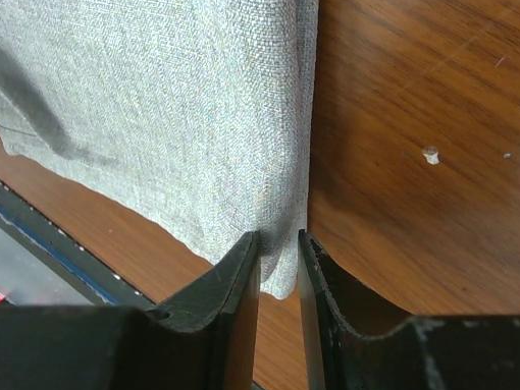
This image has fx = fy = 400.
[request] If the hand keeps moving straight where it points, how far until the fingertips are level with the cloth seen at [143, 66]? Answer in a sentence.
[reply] The along-axis distance from the fingertips to the cloth seen at [143, 66] works out to 6.2 cm.
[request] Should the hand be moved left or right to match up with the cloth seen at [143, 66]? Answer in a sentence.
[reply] Measured against the claw, the cloth seen at [143, 66] lies left.
